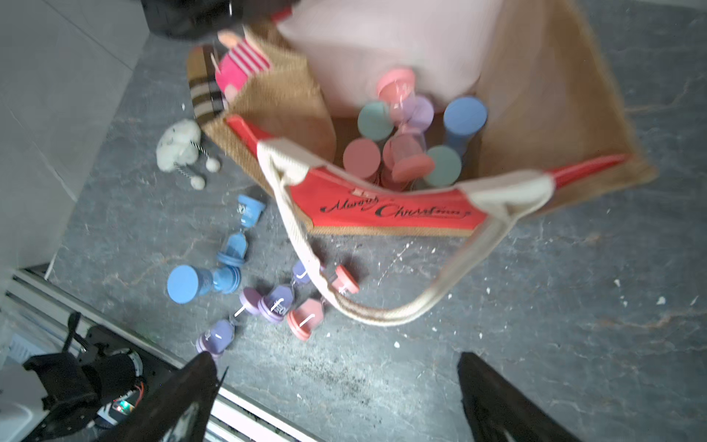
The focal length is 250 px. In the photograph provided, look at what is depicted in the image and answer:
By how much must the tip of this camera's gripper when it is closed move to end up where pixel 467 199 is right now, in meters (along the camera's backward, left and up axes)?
(-0.042, -0.068, 0.062)

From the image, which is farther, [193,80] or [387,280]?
[193,80]

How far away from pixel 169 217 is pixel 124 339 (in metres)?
0.20

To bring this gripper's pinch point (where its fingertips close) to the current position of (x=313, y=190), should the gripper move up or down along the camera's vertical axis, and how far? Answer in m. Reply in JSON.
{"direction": "up", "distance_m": 0.074}

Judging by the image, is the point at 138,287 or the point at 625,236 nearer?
the point at 625,236

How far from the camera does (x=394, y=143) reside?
0.27m

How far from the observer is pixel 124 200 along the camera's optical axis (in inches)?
18.05

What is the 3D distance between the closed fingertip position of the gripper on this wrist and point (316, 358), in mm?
303

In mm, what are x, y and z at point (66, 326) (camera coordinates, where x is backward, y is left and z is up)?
(-438, 488, -174)

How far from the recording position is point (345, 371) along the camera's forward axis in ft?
1.16

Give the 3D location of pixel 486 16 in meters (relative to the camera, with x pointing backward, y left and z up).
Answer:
(-0.219, -0.128, 0.170)

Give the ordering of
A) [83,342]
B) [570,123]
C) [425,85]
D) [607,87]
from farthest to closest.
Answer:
[83,342], [425,85], [570,123], [607,87]

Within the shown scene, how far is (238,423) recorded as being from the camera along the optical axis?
0.37 meters

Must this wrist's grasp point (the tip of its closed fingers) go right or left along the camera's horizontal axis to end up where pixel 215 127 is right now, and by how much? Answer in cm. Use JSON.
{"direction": "left", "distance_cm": 9.4}

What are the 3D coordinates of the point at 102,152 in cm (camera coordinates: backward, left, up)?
(-48.4, 47.0, 12.6)

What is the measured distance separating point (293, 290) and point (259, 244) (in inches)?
3.57

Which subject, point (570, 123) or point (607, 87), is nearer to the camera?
point (607, 87)

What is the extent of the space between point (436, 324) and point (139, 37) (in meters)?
0.78

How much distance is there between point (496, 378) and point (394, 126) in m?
0.26

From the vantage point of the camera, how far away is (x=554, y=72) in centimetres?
16.8

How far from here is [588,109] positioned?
140 millimetres

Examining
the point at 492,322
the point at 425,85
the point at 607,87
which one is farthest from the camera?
the point at 492,322

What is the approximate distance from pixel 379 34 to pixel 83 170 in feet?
2.12

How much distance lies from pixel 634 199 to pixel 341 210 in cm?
39.7

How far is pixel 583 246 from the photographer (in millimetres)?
329

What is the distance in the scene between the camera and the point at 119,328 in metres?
0.42

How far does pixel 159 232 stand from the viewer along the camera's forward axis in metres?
0.44
